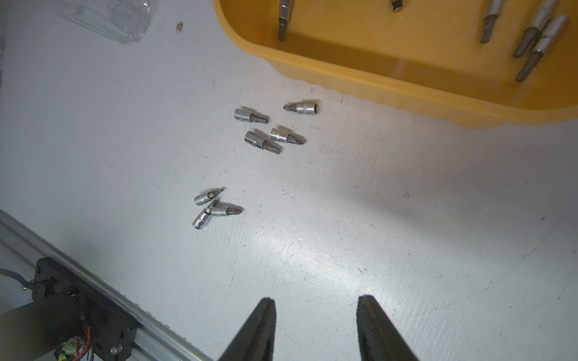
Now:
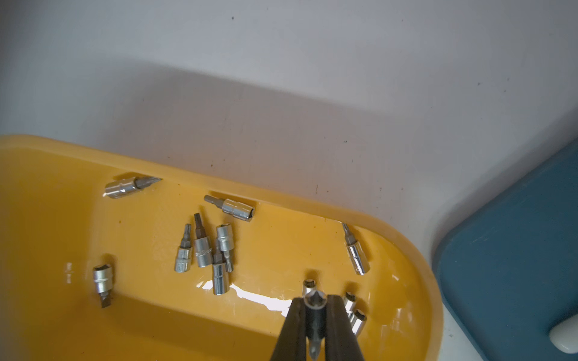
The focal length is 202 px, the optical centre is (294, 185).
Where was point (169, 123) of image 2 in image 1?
out of view
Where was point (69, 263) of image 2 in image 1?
out of view
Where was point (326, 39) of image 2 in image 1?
out of view
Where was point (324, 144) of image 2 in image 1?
out of view
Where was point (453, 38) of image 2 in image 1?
out of view
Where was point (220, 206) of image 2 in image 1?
out of view
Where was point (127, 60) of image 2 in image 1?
out of view
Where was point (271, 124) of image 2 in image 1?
out of view
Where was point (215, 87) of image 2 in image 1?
out of view
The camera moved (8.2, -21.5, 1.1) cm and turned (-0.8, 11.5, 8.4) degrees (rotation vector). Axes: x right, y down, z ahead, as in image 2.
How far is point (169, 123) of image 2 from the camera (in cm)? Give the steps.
Match in image 1: out of view, so can't triangulate
Depth by eye ≈ 15.7 cm
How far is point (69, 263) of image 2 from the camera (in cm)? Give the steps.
Match in image 1: out of view, so can't triangulate
Depth by eye ≈ 15.2 cm
